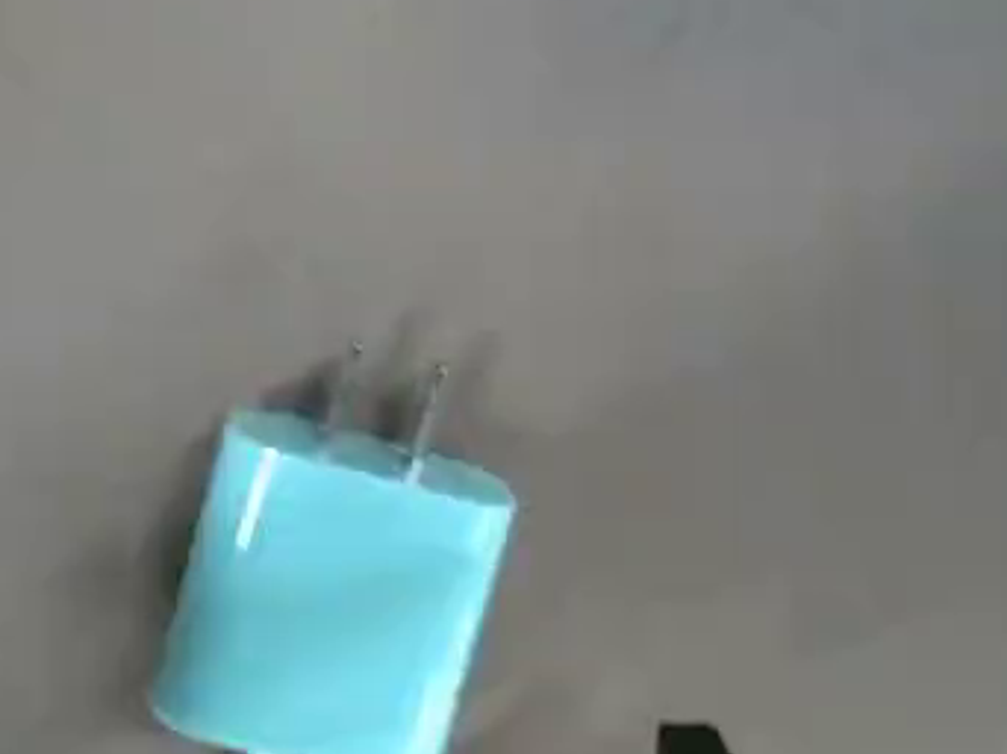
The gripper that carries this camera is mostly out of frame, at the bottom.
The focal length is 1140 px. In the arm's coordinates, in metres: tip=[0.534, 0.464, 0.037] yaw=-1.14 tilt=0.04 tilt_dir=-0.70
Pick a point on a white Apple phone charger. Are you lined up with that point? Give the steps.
White Apple phone charger: pixel (331, 590)
Spot straight below the gripper: (330, 725)
Offset right in the image ≈ 0.000 m
Offset up in the image ≈ 0.019 m
Image right, in the arm's axes = (cos(yaw), sin(yaw)) = (cos(-1.14), sin(-1.14)) = (0.418, -0.909)
Image up, in the arm's axes = (-sin(yaw), cos(yaw)) = (0.909, 0.418)
Move = offset right × image right + offset up × image up = 0.000 × (0.418, -0.909) + 0.019 × (0.909, 0.418) = (0.017, 0.008) m
Target = tip + move = (0.534, 0.464) + (0.017, 0.008) = (0.551, 0.472) m
Length of the move = √(0.017² + 0.008²) = 0.019 m
Lined up (within 0.02 m)? 0.019 < 0.02, so yes
